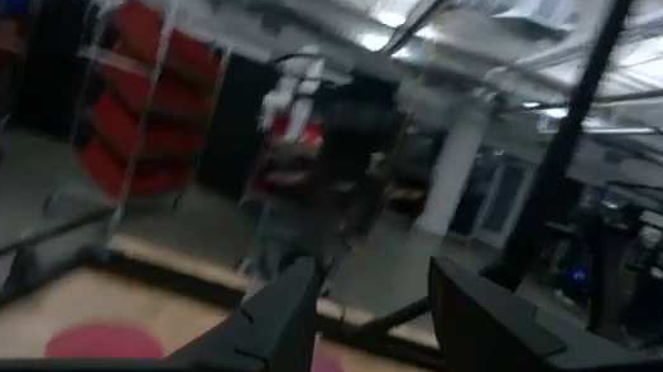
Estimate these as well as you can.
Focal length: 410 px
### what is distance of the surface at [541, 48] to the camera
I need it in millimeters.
4550 mm.

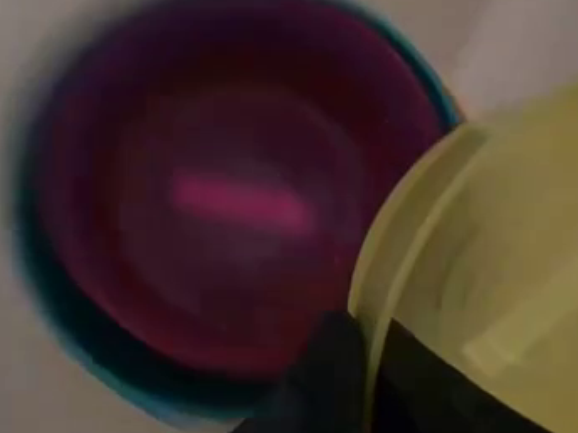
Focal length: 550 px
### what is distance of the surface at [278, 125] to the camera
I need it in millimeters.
208 mm.

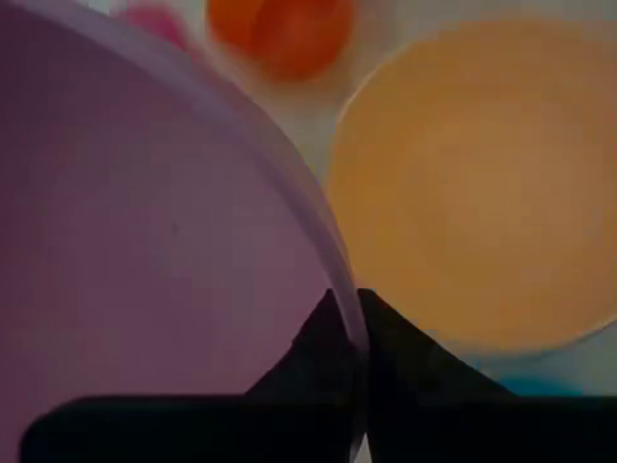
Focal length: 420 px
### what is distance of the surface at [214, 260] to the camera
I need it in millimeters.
123 mm.

